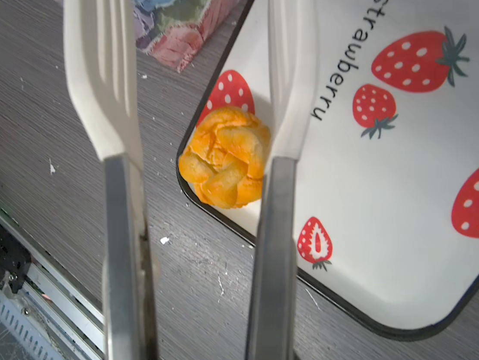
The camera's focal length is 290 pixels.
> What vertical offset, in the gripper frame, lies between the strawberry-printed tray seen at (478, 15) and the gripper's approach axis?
up by 91 mm
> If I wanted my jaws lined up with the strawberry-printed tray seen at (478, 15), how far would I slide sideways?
right by 213 mm
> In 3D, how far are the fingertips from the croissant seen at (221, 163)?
about 178 mm
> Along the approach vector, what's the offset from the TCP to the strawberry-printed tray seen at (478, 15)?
about 185 mm
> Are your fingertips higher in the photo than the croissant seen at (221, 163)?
no
